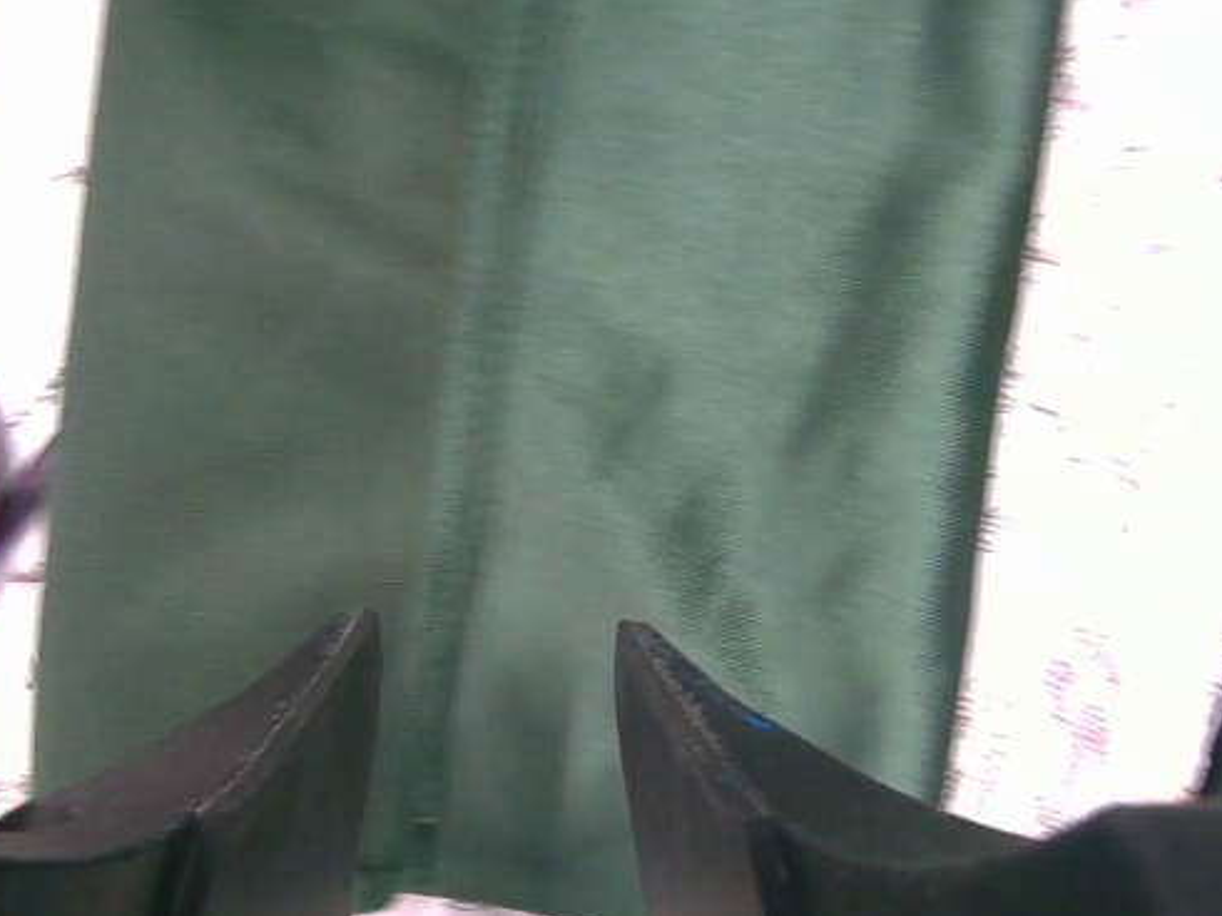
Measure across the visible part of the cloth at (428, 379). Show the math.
True size ≈ 16.7 cm
Edges: (71, 341), (989, 440)
Apparent size = sqrt((989 - 71)^2 + (440 - 341)^2) = 923 px
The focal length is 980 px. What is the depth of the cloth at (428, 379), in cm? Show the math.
Depth = focal length * true size / apparent size = 980 * 16.7 / 923 = 17.7 cm
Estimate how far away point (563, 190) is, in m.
0.17
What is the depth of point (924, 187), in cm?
17.3
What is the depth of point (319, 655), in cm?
12.3
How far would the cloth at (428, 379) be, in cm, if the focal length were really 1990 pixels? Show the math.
Depth = focal length * true size / apparent size = 1990 * 16.7 / 923 = 36.0 cm
